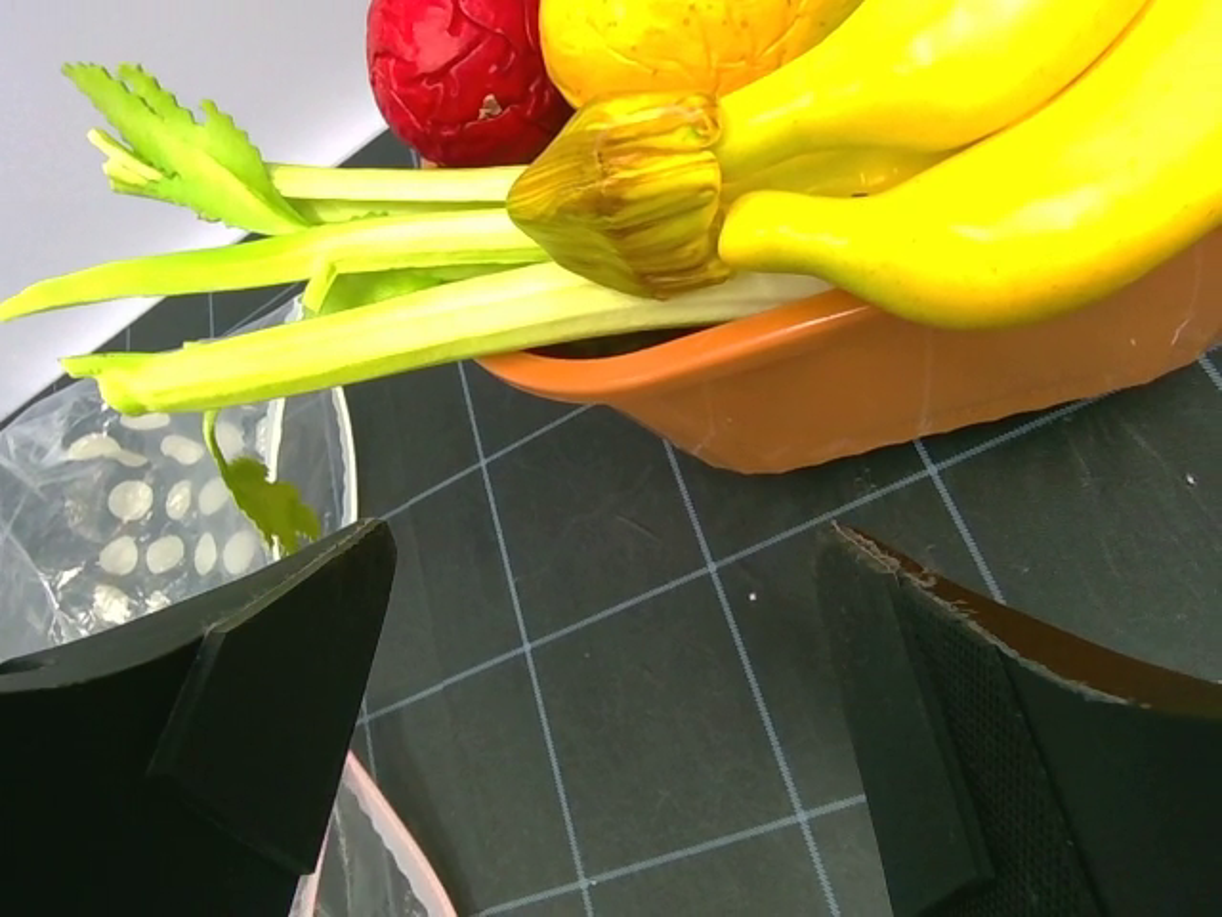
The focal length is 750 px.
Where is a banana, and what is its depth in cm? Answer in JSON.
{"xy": [913, 75], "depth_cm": 11.9}
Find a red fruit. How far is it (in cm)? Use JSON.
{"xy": [464, 90], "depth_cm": 20.5}
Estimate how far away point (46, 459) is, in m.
0.575
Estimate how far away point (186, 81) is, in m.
0.507
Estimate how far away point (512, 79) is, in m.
0.206
